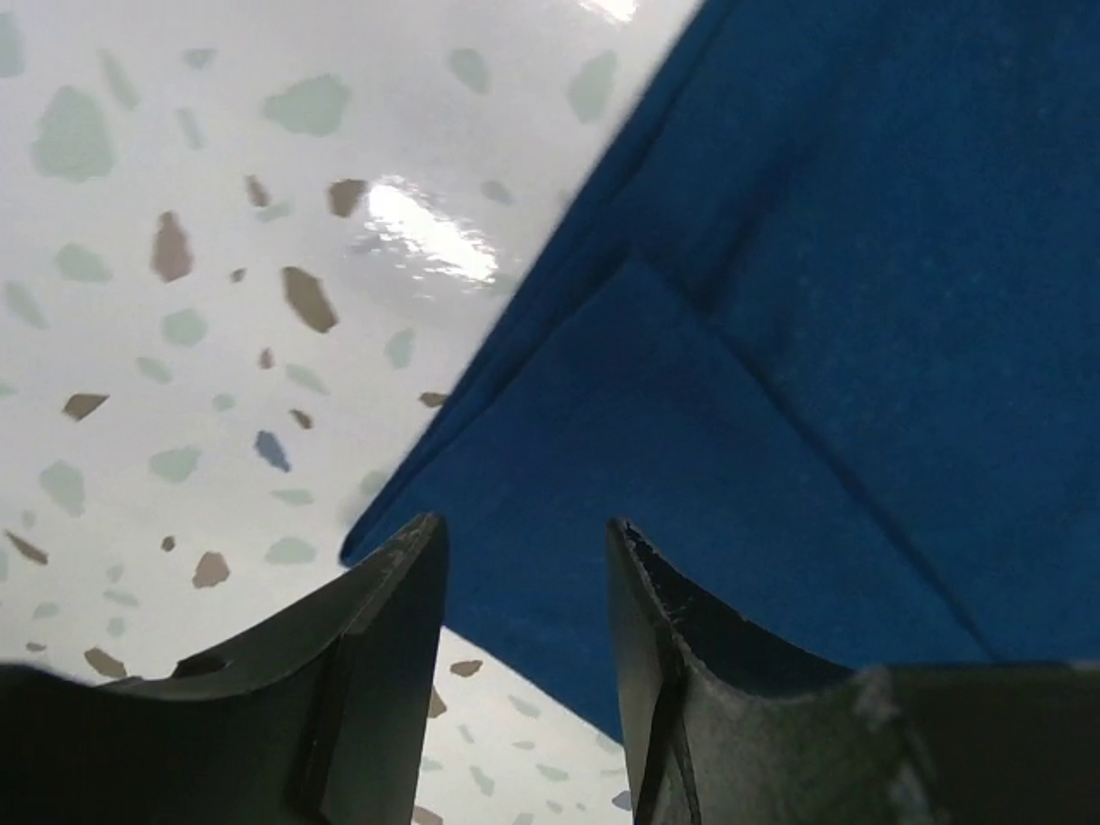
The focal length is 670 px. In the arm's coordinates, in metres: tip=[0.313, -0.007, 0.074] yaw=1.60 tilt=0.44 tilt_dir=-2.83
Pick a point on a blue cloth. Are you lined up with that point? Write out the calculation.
Blue cloth: pixel (796, 344)
Spot straight below the gripper: (557, 417)
Offset right in the image ≈ 0.067 m
Offset up in the image ≈ 0.027 m
Image right, in the arm's axes = (cos(yaw), sin(yaw)) = (cos(1.60), sin(1.60)) = (-0.029, 1.000)
Image up, in the arm's axes = (-sin(yaw), cos(yaw)) = (-1.000, -0.029)
Move = offset right × image right + offset up × image up = 0.067 × (-0.029, 1.000) + 0.027 × (-1.000, -0.029) = (-0.029, 0.066) m
Target = tip + move = (0.313, -0.007) + (-0.029, 0.066) = (0.284, 0.059) m
Distance to move = √((-0.029)² + 0.066²) = 0.072 m
Lined up (within 0.02 m)? 0.072 ≥ 0.02, so no
